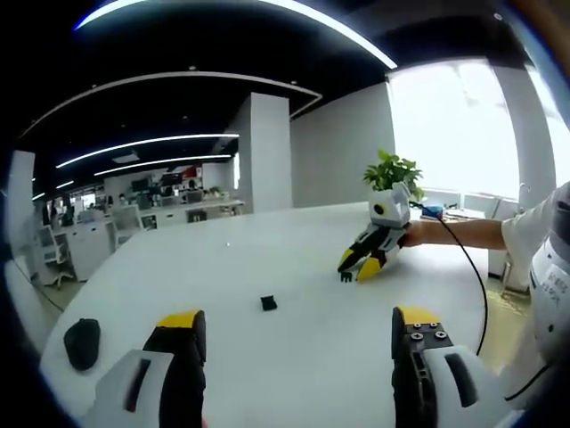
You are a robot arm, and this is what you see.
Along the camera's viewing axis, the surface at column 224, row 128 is 3.96 m out.
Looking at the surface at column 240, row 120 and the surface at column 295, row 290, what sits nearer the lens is the surface at column 295, row 290.
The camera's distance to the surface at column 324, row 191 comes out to 3.45 m.
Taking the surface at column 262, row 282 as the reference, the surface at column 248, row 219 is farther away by 0.65 m.
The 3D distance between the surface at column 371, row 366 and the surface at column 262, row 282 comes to 0.23 m.
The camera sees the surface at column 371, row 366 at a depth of 0.13 m.
